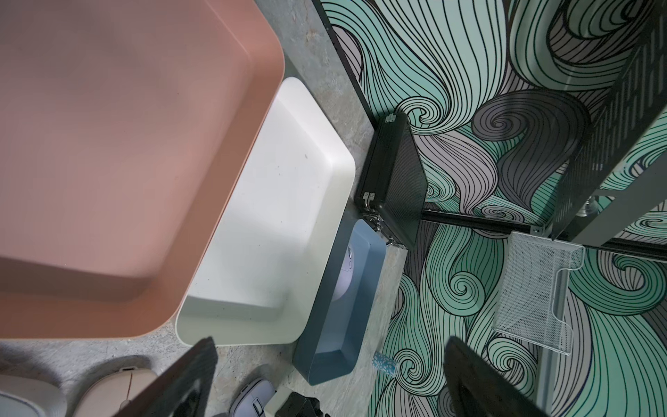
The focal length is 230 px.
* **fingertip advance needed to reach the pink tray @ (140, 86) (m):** 0.140
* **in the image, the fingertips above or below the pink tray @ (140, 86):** below
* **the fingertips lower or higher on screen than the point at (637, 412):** higher
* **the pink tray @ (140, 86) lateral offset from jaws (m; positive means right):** -0.146
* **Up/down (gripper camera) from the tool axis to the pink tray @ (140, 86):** up
